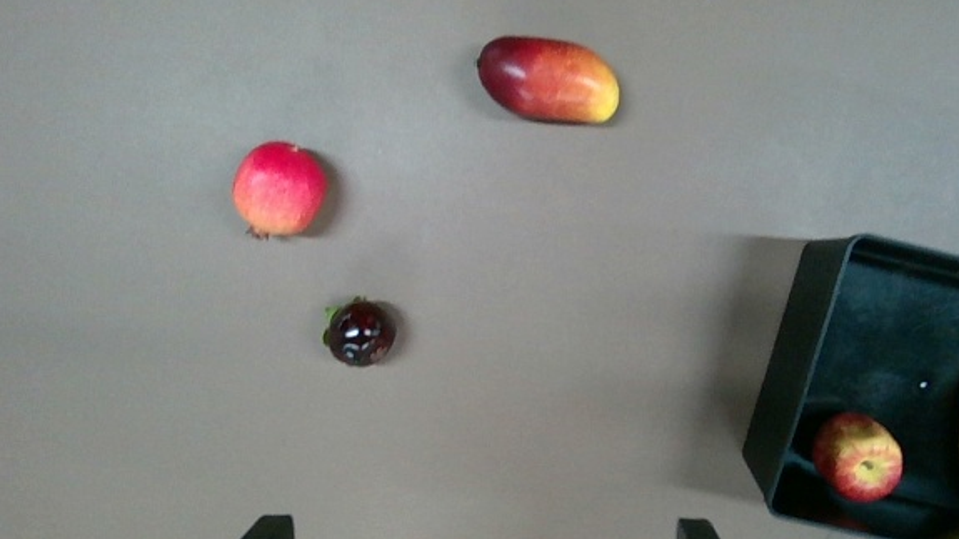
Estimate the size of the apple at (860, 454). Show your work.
Real size ≈ 6.7 cm
Endpoints: (831, 484), (885, 429)
Apparent size = √((885 - 831)² + (484 - 429)²) = 77 px
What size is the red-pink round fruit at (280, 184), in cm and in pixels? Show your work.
Real size ≈ 8.6 cm
Endpoints: (255, 236), (299, 146)
Apparent size = √((299 - 255)² + (236 - 146)²) = 100 px
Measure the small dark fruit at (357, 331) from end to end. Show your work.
Real size ≈ 5.8 cm
Endpoints: (328, 327), (394, 337)
Apparent size = √((394 - 328)² + (337 - 327)²) = 67 px
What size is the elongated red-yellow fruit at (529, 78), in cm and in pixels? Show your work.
Real size ≈ 11.6 cm
Endpoints: (480, 75), (618, 84)
Apparent size = √((618 - 480)² + (84 - 75)²) = 138 px
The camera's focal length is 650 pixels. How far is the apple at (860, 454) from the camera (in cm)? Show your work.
Depth = focal length × real size / apparent size = 650 × 6.7 / 77 = 56.6 cm
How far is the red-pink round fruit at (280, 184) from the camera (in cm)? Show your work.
Depth = focal length × real size / apparent size = 650 × 8.6 / 100 = 55.9 cm
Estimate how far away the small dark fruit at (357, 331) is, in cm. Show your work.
Depth = focal length × real size / apparent size = 650 × 5.8 / 67 = 56.3 cm
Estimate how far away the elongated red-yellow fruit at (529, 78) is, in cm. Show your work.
Depth = focal length × real size / apparent size = 650 × 11.6 / 138 = 54.6 cm
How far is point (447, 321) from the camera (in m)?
0.61
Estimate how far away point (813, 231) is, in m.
0.60
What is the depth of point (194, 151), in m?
0.59
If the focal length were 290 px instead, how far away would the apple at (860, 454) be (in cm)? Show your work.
Depth = focal length × real size / apparent size = 290 × 6.7 / 77 = 25.2 cm
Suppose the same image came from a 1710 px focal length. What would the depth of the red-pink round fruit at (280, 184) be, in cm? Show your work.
Depth = focal length × real size / apparent size = 1710 × 8.6 / 100 = 147.1 cm
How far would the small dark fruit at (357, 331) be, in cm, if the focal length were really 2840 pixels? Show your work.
Depth = focal length × real size / apparent size = 2840 × 5.8 / 67 = 245.9 cm
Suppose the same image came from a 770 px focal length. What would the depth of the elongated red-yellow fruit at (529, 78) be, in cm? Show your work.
Depth = focal length × real size / apparent size = 770 × 11.6 / 138 = 64.7 cm
